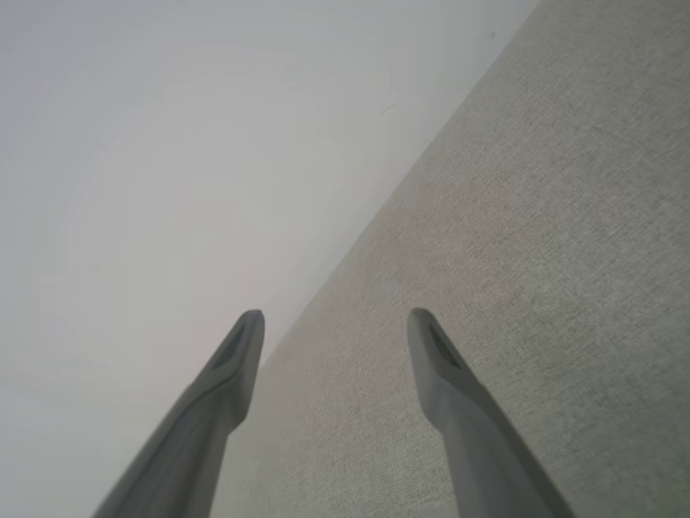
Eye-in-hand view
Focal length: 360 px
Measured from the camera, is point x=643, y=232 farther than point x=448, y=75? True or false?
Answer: false
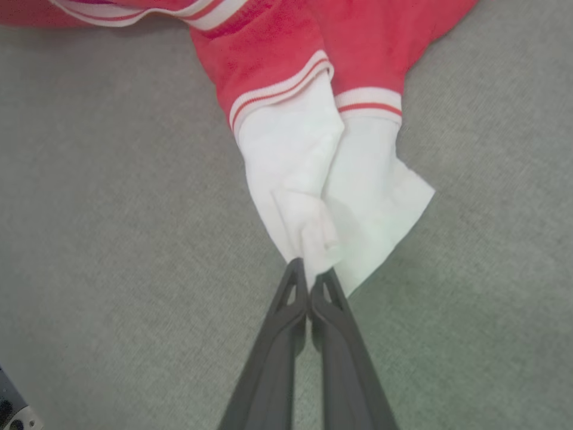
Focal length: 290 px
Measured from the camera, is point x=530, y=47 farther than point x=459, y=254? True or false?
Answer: true
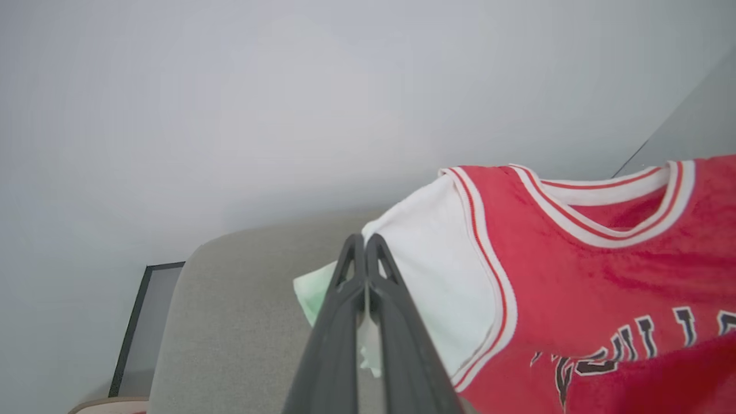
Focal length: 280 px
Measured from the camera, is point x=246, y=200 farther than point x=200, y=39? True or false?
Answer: true
